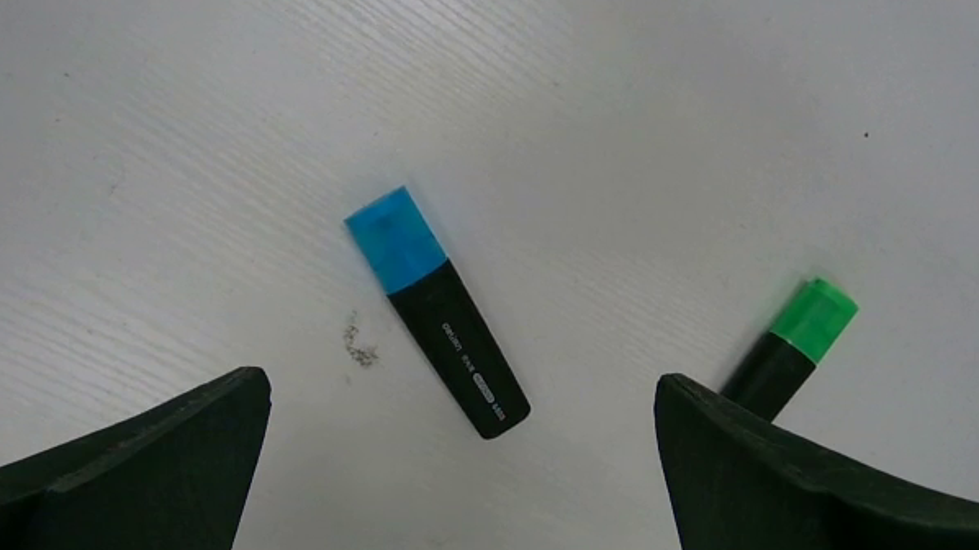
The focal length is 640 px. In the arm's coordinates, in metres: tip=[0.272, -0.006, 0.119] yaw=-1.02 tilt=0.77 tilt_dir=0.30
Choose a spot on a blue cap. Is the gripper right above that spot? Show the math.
Blue cap: at (392, 233)
Where the gripper would land: (407, 318)
Gap right in the image ≈ -0.005 m
Gap up in the image ≈ 0.031 m
Image right, in the arm's axes = (cos(yaw), sin(yaw)) = (cos(-1.02), sin(-1.02)) = (0.523, -0.852)
Image up, in the arm's axes = (-sin(yaw), cos(yaw)) = (0.852, 0.523)
Move = gap right × image right + gap up × image up = -0.005 × (0.523, -0.852) + 0.031 × (0.852, 0.523) = (0.024, 0.020) m
Target = tip + move = (0.272, -0.006) + (0.024, 0.020) = (0.296, 0.014) m
Length of the move = √(0.024² + 0.020²) = 0.031 m
Lined up (within 0.02 m)? 0.031 ≥ 0.02, so no
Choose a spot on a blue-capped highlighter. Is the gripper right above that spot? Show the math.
Blue-capped highlighter: at (424, 287)
Where the gripper would land: (407, 318)
Gap right in the image ≈ 0.006 m
Gap up in the image ≈ 0.012 m
Image right, in the arm's axes = (cos(yaw), sin(yaw)) = (cos(-1.02), sin(-1.02)) = (0.523, -0.852)
Image up, in the arm's axes = (-sin(yaw), cos(yaw)) = (0.852, 0.523)
Move = gap right × image right + gap up × image up = 0.006 × (0.523, -0.852) + 0.012 × (0.852, 0.523) = (0.013, 0.001) m
Target = tip + move = (0.272, -0.006) + (0.013, 0.001) = (0.285, -0.005) m
Length of the move = √(0.013² + 0.001²) = 0.013 m
Lined up (within 0.02 m)? 0.013 < 0.02, so yes
